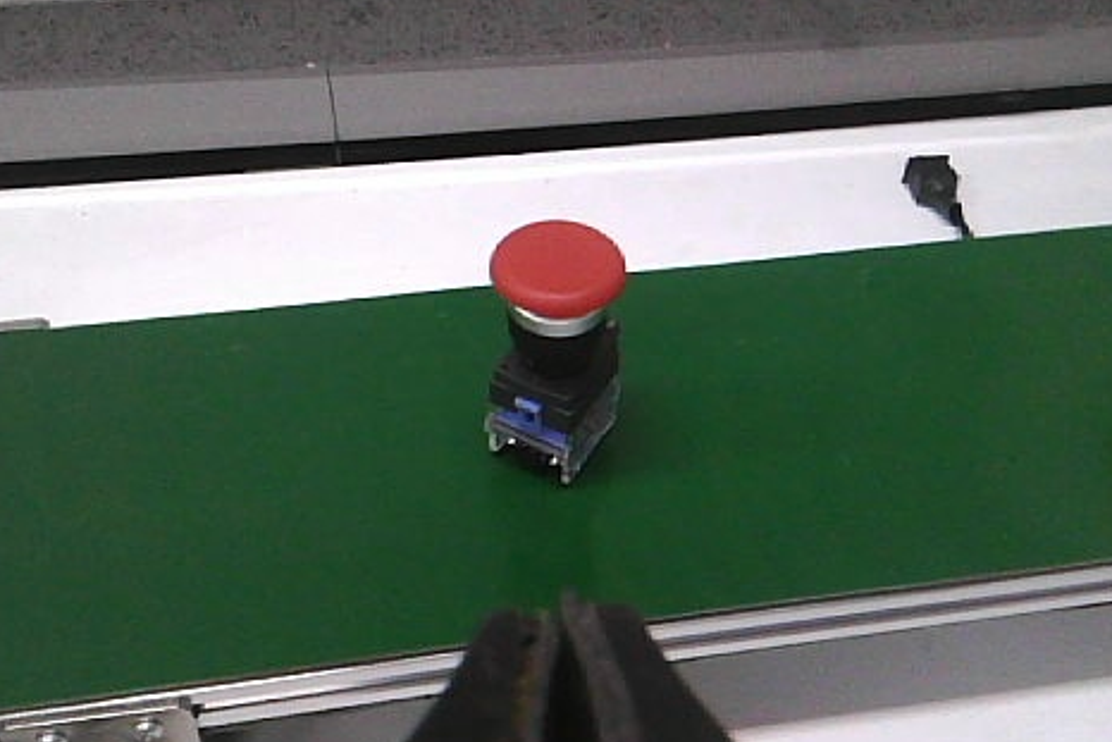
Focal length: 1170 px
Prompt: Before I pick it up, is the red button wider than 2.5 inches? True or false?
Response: false

